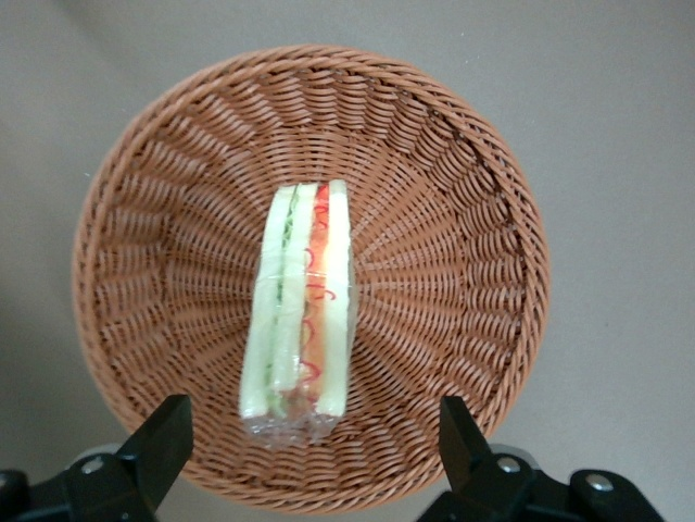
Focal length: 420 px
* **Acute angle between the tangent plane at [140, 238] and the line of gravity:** 29 deg
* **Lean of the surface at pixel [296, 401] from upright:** 78 deg
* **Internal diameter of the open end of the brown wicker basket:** 0.277 m
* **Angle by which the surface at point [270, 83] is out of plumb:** 36 deg
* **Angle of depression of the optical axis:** 84 deg
